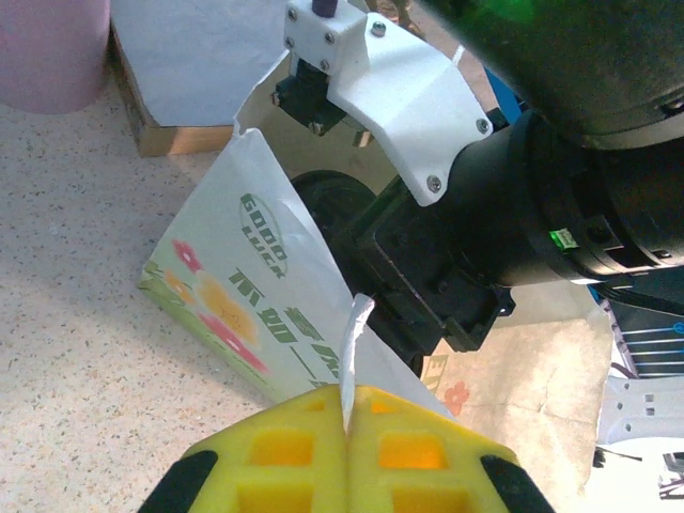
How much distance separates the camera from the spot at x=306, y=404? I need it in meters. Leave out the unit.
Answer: 0.080
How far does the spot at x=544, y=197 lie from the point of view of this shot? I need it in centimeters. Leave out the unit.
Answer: 11.8
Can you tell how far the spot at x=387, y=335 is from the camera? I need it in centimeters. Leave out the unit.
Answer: 16.9
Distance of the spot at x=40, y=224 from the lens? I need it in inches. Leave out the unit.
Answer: 12.8
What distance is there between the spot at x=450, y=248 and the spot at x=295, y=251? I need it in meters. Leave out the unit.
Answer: 0.056
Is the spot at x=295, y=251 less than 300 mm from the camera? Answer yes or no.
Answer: Yes.
